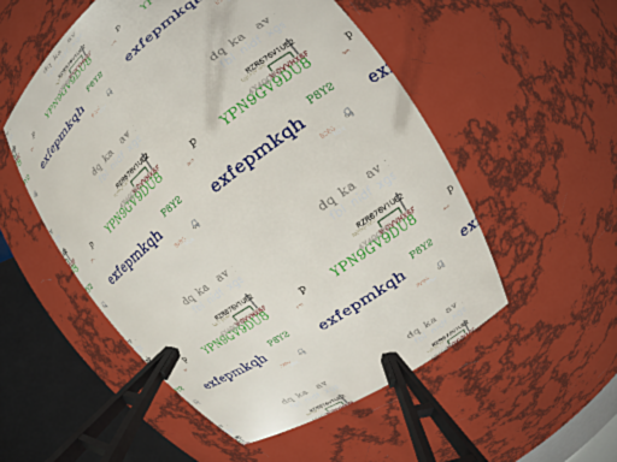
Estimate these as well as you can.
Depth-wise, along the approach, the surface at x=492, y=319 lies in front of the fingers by 4.4 cm.
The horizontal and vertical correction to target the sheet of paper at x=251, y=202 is 1.4 cm left and 4.8 cm up.
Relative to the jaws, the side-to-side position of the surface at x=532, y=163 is 13.6 cm right.
